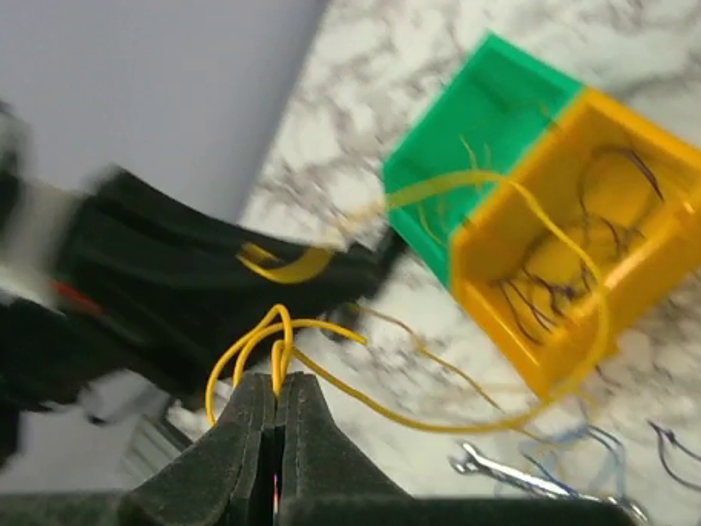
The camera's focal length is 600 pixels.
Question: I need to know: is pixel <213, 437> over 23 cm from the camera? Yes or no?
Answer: no

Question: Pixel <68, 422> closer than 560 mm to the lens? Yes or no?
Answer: no

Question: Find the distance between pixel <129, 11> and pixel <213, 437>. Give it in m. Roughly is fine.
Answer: 0.79

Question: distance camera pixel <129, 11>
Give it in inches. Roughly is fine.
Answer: 30

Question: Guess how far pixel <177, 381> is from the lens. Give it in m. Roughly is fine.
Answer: 0.26

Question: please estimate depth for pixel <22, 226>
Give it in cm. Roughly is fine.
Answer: 22

